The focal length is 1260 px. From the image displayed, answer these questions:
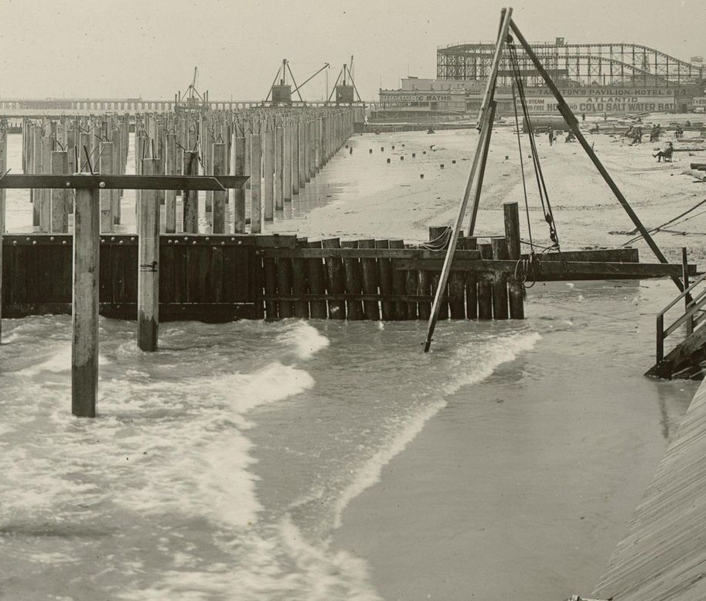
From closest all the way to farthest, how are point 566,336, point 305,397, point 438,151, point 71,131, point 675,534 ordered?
point 675,534 < point 305,397 < point 566,336 < point 71,131 < point 438,151

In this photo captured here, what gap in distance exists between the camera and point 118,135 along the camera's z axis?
29.8m

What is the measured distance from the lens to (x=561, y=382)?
617 inches

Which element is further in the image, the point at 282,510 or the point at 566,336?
the point at 566,336

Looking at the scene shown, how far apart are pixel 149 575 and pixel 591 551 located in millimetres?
3285

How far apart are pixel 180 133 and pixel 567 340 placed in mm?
23657

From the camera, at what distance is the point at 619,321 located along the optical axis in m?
20.1

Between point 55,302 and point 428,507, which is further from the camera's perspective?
point 55,302

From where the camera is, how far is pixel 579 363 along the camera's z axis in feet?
55.0

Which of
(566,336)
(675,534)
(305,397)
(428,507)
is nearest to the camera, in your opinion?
(675,534)

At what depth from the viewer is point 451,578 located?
8.95m

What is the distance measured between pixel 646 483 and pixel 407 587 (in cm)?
321

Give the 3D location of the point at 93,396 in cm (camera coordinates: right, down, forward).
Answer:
(-282, 105, 1362)

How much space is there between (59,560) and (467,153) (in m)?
57.2

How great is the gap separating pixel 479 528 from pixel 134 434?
187 inches

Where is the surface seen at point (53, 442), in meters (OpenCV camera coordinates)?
(-3.12, 1.48, 13.02)

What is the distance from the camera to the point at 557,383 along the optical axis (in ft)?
51.3

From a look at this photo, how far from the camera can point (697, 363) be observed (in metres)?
15.1

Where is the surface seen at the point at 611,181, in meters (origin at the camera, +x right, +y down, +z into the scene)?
(3.76, -1.74, 18.53)

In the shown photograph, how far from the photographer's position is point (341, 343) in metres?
18.1

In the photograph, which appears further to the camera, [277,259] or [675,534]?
[277,259]

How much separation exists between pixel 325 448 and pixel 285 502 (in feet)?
5.94

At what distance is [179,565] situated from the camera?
9519 mm
